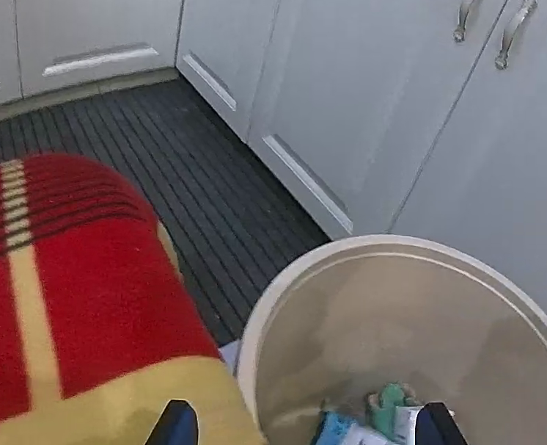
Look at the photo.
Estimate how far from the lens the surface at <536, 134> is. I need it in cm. 47.9 cm.
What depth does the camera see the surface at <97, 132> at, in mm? 1110 mm.
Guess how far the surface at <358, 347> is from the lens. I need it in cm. 40.0 cm.
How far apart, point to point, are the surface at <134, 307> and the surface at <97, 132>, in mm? 1056 mm.
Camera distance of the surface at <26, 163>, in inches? 9.0 in.
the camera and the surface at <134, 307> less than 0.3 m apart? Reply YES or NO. YES.
